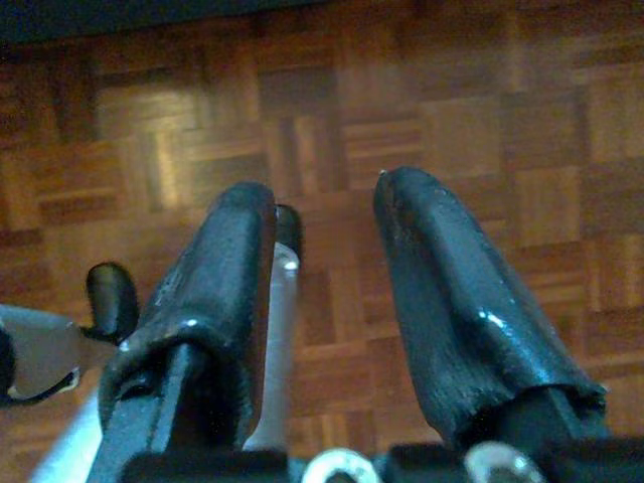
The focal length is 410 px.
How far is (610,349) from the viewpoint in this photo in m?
0.738

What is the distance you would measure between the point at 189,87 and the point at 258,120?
0.118 meters

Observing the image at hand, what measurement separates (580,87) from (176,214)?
699mm

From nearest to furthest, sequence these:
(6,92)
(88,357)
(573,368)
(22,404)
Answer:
(573,368) < (22,404) < (88,357) < (6,92)

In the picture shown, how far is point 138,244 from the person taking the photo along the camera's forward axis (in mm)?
669

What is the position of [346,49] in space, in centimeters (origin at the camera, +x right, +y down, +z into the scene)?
(4.1, -30.4, 63.2)

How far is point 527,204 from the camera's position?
2.249 feet

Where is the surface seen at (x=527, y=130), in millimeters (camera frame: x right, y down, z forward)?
(345, -187, 665)

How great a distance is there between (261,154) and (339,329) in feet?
1.074

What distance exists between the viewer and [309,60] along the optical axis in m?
0.633

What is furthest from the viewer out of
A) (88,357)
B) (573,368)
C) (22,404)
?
(88,357)

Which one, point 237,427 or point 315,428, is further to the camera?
point 315,428

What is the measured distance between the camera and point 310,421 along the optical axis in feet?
2.431

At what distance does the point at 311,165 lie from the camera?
2.187 feet

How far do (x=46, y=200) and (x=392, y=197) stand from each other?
2.419ft

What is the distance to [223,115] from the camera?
25.42 inches

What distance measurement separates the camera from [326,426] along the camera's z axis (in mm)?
743

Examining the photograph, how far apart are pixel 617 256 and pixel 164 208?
2.575 ft

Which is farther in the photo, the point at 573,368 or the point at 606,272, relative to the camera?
the point at 606,272

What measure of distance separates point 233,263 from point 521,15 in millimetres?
755

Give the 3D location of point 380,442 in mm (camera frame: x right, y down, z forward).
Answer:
(112, 372, 749)

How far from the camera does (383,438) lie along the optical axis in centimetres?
74.7

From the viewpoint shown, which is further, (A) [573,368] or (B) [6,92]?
(B) [6,92]
